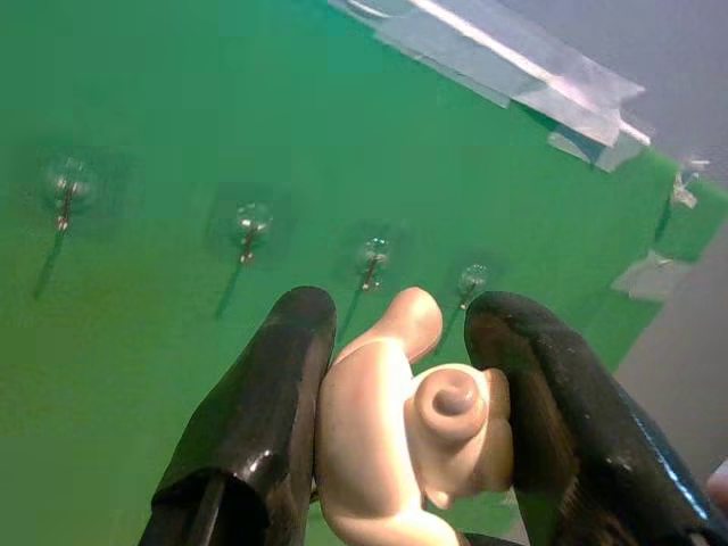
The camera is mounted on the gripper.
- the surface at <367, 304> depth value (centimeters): 35
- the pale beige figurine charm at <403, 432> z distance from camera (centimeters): 7
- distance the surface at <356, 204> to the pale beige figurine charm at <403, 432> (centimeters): 25
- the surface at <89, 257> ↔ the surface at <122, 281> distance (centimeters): 2
